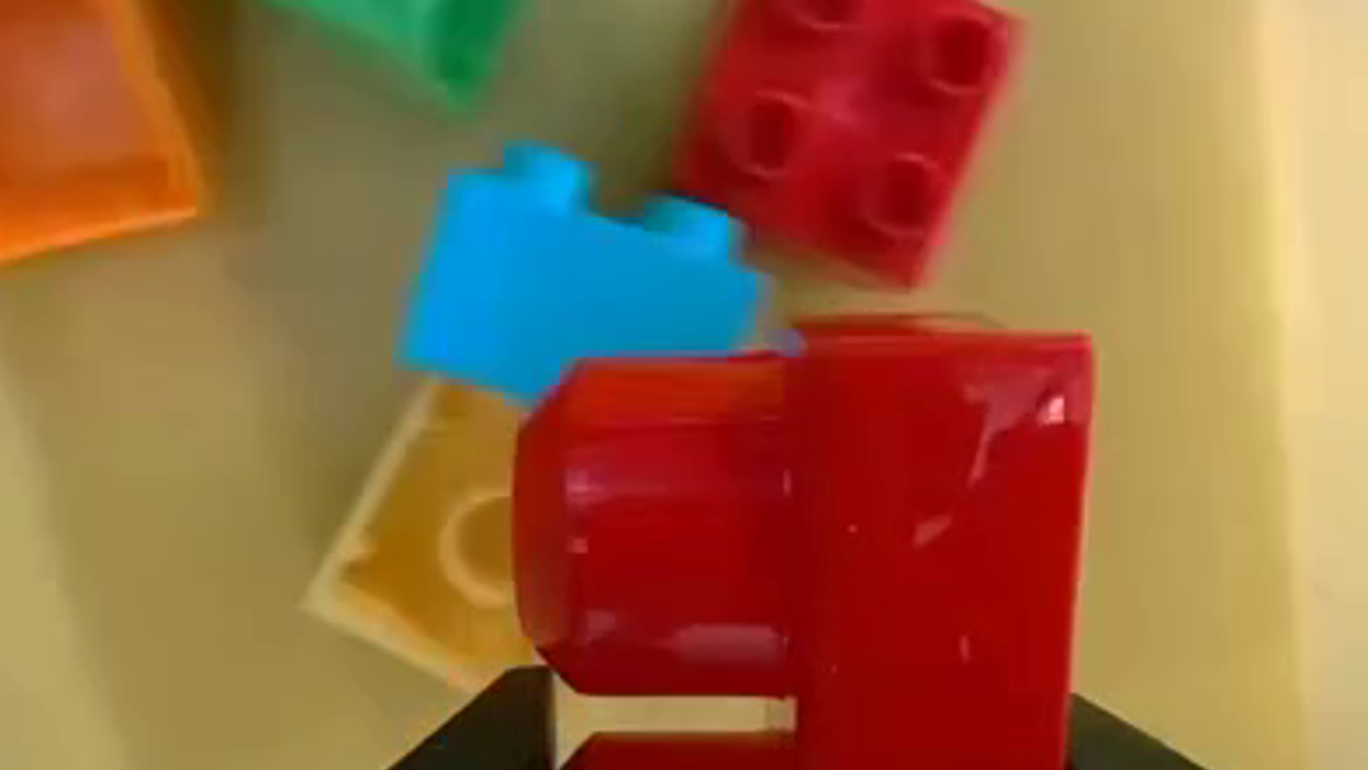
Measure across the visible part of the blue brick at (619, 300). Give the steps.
Real span ≈ 3.2 cm
Opposite edges: (434, 243), (745, 339)
Apparent span = sqrt((745 - 434)^2 + (339 - 243)^2) = 325 px
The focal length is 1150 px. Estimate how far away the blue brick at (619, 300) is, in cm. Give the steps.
Depth = focal length * real span / apparent span = 1150 * 3.2 / 325 = 11.3 cm
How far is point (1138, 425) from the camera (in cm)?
16.0
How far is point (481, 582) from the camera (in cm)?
12.6
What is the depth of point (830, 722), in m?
0.078
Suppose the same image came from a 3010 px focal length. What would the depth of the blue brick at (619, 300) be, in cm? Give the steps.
Depth = focal length * real span / apparent span = 3010 * 3.2 / 325 = 29.6 cm
